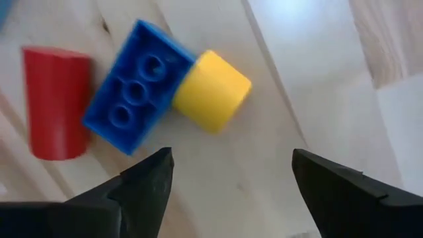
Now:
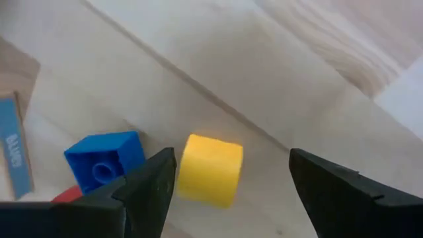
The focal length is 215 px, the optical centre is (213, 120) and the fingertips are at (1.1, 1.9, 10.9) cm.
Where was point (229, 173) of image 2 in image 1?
[229, 101]
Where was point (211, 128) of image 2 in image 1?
[231, 54]
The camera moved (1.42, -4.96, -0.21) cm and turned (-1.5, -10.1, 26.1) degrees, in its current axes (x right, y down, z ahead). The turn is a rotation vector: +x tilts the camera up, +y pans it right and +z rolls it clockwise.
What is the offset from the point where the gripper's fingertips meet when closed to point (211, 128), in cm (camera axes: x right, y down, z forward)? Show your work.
Same point in image 1: (231, 54)
Lens distortion: small
Without the rotation = (231, 54) rotated by (1.5, 10.1, -26.1) degrees = (236, 37)
Disparity in y = 37 - 128 = -91 px
Pixels from centre = 37 - 120 = -83 px
Depth = (focal length × move down - pixels from centre × move ahead) / disparity = (215 × (-4.96) - (-83) × (-0.21)) / (-91) = (-1066.4 - 17.43) / (-91) = -1083.83 / (-91) = 11.9 cm
Right of the camera = (x - centre x) × depth / focal length = (211 - 213) × 11.9 / 215 = -0.1 cm
Down from the camera = (y - centre y) × depth / focal length = (128 - 120) × 11.9 / 215 = 0.4 cm
Offset = (right, down, depth) - fingertips = (-0.1, 0.4, 11.9) - (1.1, 1.9, 10.9) = (-1.2, -1.5, 1.0) cm
Would the fingertips close on that exact spot? maybe
